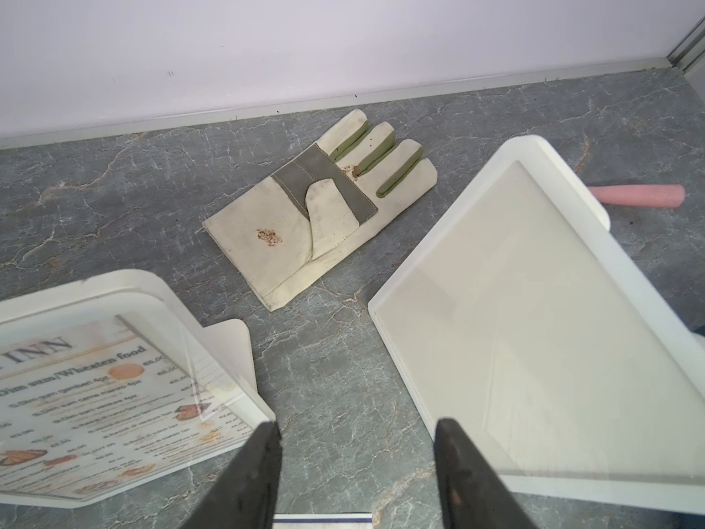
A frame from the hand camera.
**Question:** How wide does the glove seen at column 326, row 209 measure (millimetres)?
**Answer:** 134 mm.

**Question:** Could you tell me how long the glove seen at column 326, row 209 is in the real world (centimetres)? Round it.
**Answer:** 25 cm.

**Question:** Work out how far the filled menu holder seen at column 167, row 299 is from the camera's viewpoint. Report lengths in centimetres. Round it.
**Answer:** 13 cm.

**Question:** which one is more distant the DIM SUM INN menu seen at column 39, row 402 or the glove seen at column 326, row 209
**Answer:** The glove.

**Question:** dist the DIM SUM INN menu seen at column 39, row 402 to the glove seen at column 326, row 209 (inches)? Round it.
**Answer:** 11 in.

